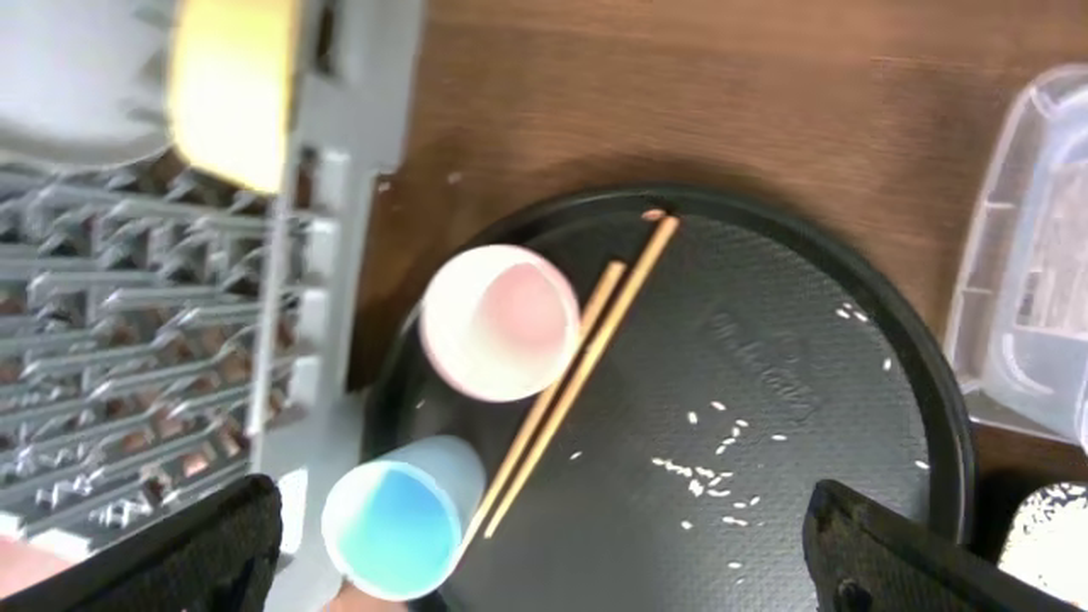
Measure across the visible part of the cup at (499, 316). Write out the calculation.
Real size ~ 7.8 cm
Edges: (499, 245), (499, 402)
Apparent size = 402 - 245 = 157 px
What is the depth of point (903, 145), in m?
0.309
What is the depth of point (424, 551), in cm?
30.8
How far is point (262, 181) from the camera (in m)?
0.286
